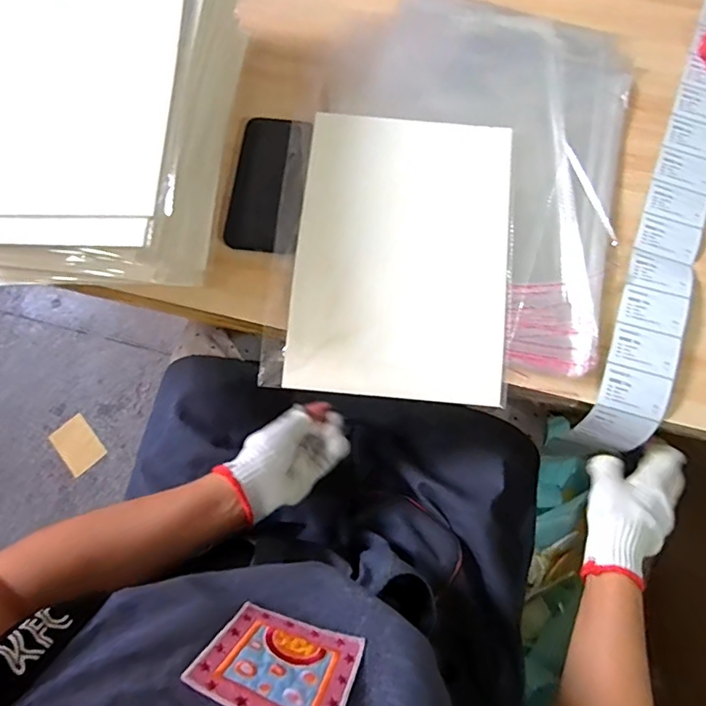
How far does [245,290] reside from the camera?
516 mm

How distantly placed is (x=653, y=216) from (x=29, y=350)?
1440mm

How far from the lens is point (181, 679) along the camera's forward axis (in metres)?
0.262

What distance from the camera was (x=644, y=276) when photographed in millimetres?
488

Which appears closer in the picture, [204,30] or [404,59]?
[204,30]

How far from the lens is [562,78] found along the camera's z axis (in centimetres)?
53.1

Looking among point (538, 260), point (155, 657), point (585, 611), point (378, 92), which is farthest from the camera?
point (378, 92)

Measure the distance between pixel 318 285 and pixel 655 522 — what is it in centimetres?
38.0

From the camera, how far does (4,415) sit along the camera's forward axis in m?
1.334

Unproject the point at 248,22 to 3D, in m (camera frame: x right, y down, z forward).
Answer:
(-0.114, -0.364, 0.564)

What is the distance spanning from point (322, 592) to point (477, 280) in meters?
0.306

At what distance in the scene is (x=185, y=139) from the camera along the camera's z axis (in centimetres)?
46.5

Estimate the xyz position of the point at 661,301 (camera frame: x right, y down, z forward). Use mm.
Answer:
(298, -50, 479)

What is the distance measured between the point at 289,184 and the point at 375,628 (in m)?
0.409

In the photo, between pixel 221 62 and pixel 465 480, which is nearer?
pixel 221 62

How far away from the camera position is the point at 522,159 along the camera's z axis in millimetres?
516

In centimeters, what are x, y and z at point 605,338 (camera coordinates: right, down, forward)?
(24.0, -1.4, 47.6)

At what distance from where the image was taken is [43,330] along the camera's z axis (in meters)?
1.372

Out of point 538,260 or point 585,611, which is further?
point 538,260

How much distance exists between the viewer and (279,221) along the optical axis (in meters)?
0.515

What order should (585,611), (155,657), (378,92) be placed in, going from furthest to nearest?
1. (378,92)
2. (585,611)
3. (155,657)

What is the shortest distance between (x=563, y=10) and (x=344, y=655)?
67.6 centimetres

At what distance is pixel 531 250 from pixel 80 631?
0.459 meters
